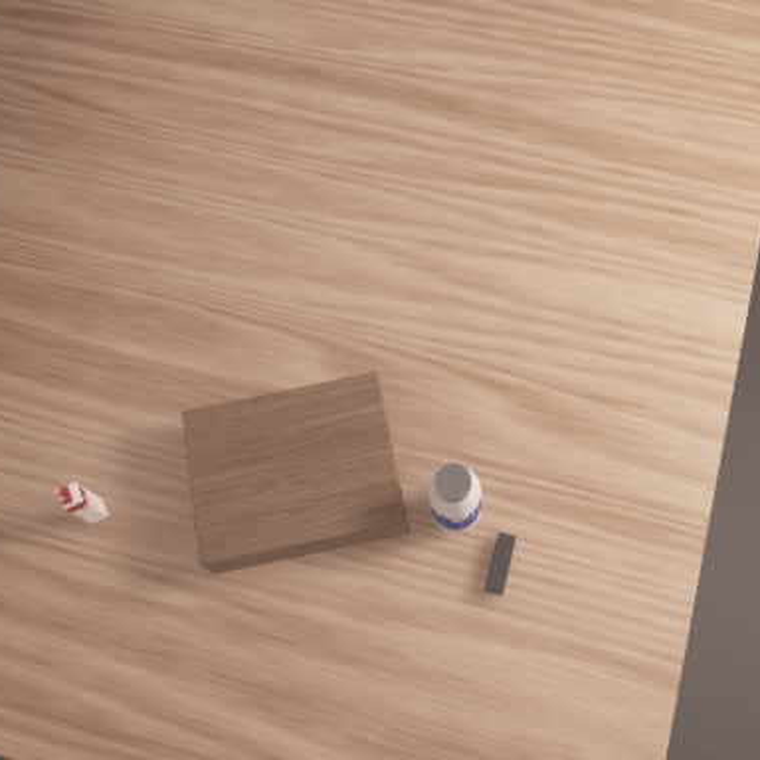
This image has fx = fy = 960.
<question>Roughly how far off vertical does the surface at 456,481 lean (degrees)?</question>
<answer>89</answer>
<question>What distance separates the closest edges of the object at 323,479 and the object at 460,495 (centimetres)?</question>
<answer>2</answer>
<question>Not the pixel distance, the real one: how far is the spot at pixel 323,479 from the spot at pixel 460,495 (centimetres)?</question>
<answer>13</answer>
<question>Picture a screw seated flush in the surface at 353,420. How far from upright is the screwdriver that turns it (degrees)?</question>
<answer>0</answer>
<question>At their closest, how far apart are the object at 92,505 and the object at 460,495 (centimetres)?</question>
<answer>30</answer>
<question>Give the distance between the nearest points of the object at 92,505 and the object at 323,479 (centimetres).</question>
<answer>9</answer>
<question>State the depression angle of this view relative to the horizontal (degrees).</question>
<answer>69</answer>
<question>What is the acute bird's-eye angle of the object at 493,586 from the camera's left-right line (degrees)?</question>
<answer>74</answer>
